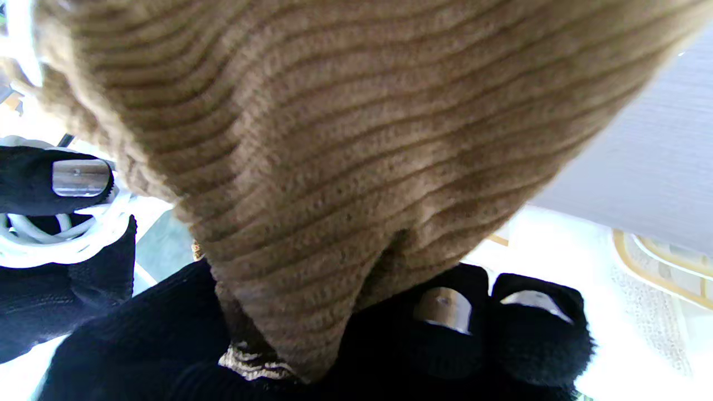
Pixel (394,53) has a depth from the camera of 57 mm.
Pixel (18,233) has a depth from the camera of 104 mm.
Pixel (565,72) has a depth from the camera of 58 mm.
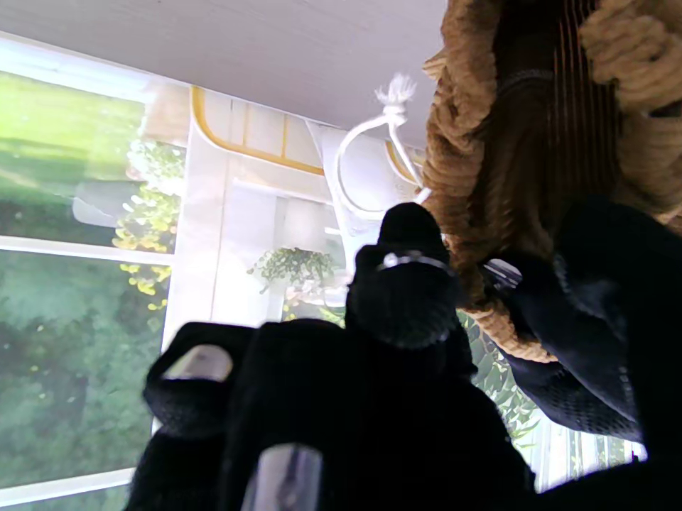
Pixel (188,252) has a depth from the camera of 434 mm.
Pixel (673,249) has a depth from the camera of 64 mm.
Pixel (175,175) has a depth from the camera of 437 mm.
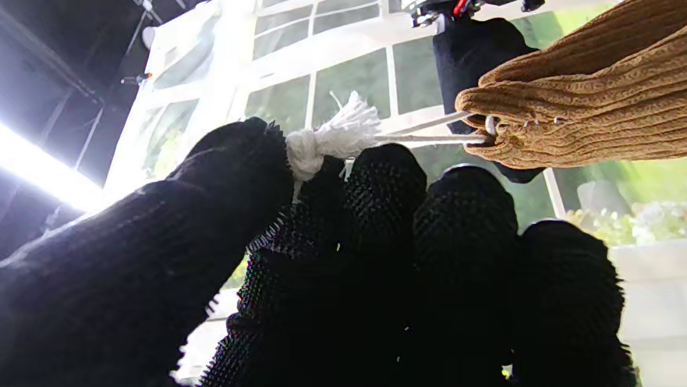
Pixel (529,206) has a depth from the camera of 592 mm.
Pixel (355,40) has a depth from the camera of 893 mm.
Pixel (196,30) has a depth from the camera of 1195 mm.
